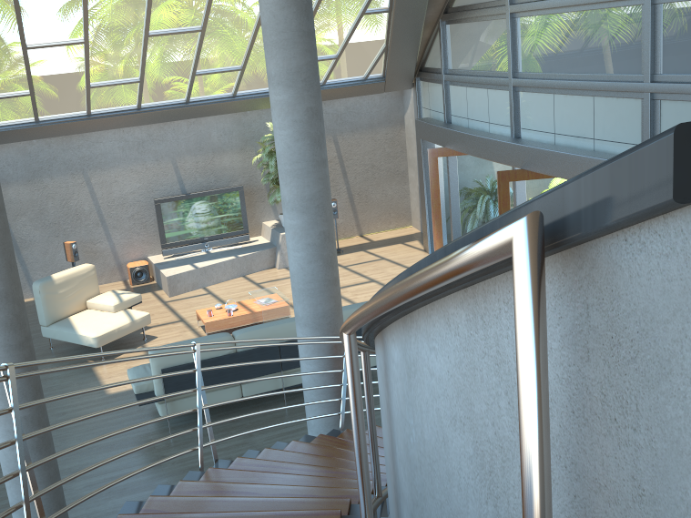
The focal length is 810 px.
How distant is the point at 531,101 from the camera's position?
9960 mm

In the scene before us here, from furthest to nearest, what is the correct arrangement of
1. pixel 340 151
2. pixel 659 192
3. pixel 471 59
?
pixel 340 151 → pixel 471 59 → pixel 659 192

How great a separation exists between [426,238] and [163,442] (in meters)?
7.04

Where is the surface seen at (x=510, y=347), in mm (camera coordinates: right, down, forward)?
(279, 150, 1386)

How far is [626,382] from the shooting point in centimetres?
111

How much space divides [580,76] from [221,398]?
5184 millimetres

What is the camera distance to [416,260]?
13597 mm

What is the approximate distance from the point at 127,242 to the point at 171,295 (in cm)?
174

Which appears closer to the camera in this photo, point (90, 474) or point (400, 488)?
point (400, 488)

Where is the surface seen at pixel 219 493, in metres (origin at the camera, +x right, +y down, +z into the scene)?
(-0.63, 1.17, 3.99)

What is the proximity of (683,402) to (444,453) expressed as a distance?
84 cm

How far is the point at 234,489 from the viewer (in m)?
4.02

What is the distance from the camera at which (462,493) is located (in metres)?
1.72

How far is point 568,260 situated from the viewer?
1.18 meters

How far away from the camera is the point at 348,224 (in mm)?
15447

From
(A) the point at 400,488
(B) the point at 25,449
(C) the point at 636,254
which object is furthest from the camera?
(B) the point at 25,449

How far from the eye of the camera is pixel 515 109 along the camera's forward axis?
1032 cm

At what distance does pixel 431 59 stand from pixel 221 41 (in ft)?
12.5

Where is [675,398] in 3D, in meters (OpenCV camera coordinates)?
(0.41, 0.17, 1.02)

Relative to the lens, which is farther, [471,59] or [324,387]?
[471,59]

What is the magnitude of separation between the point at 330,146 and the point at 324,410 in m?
9.18

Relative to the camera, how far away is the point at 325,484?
423 centimetres

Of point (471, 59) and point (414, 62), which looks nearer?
point (471, 59)
